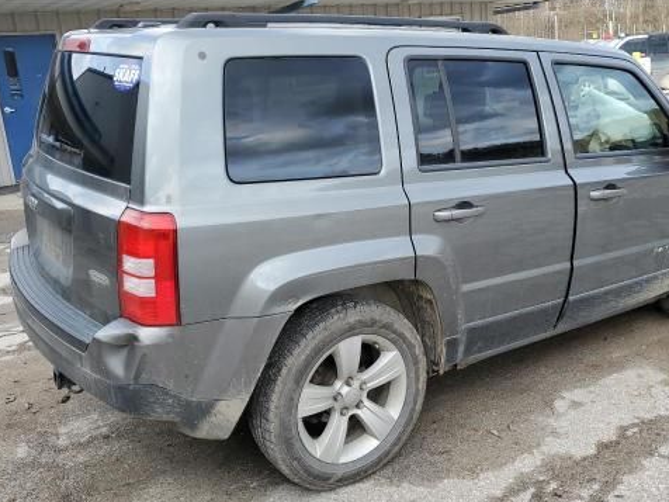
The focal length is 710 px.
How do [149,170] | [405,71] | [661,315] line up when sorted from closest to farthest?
[149,170]
[405,71]
[661,315]

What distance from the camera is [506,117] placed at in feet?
10.9

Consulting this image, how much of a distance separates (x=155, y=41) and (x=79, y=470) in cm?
191

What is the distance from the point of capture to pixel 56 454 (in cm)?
337

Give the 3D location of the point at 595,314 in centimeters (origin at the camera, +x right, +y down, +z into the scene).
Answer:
(145, 35, 385)

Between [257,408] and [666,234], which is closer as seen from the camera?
[257,408]

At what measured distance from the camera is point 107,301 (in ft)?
8.70

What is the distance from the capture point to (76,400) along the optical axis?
154 inches

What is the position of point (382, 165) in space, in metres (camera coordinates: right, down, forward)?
(0.20, -0.35, 2.90)

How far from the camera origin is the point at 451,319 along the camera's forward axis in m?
3.19

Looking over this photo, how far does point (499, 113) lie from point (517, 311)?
97 cm

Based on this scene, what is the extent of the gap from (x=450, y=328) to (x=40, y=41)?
9.72m

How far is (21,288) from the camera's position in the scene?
10.6 ft

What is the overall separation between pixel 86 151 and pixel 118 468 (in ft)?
4.64

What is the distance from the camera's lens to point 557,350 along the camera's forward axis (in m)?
4.24

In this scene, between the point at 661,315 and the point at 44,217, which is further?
the point at 661,315

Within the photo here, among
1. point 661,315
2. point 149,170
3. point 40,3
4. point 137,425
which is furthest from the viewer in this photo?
point 40,3

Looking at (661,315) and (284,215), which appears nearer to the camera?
(284,215)

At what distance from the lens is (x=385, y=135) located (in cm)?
291

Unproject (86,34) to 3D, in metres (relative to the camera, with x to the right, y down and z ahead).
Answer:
(-1.05, -0.92, 3.08)

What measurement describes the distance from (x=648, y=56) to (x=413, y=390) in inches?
815

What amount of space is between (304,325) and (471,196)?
966 mm

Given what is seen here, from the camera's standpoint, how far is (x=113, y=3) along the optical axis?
1033 cm
